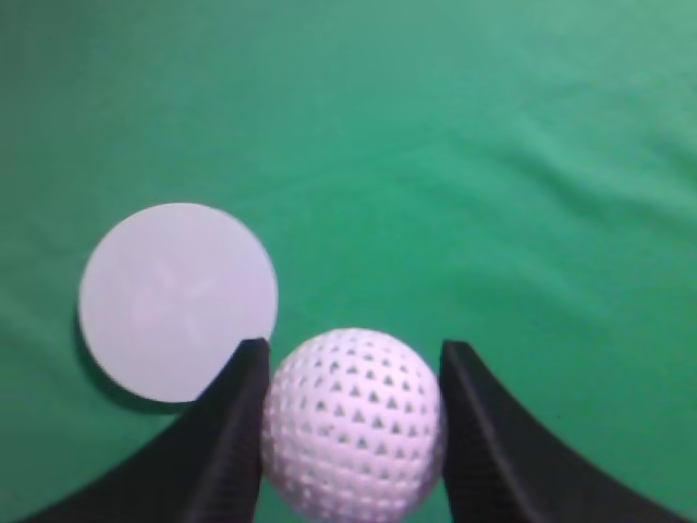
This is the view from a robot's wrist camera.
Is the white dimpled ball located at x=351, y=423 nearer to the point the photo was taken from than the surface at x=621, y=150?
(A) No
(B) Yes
(B) Yes
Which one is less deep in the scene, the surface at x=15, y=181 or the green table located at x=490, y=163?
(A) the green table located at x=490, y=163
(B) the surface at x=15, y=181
(A) the green table located at x=490, y=163
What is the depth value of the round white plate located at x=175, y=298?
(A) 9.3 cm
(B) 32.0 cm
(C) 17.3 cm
(B) 32.0 cm
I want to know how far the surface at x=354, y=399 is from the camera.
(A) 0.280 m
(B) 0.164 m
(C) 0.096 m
(C) 0.096 m
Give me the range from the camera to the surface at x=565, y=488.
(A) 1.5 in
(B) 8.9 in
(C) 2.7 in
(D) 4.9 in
(C) 2.7 in
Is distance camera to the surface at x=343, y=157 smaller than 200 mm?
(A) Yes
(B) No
(B) No
